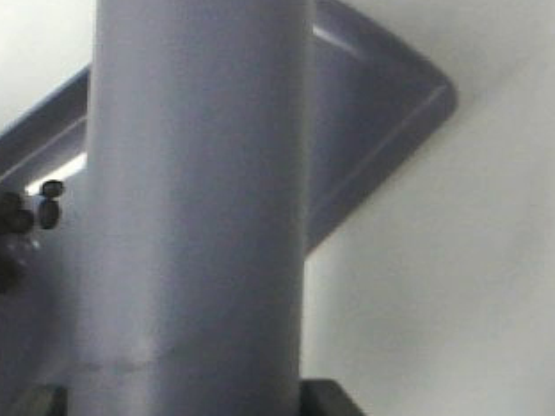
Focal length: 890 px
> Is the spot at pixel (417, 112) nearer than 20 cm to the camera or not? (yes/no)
No.
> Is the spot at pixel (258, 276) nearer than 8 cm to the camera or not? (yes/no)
No.
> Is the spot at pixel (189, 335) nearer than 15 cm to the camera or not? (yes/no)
Yes.
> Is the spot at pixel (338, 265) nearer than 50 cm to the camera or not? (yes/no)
Yes.
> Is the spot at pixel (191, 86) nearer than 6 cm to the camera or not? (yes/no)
No.
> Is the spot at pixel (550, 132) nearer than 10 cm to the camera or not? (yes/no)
No.
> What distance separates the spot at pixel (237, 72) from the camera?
~10.2 cm.
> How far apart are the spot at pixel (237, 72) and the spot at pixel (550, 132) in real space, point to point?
~20.3 cm.
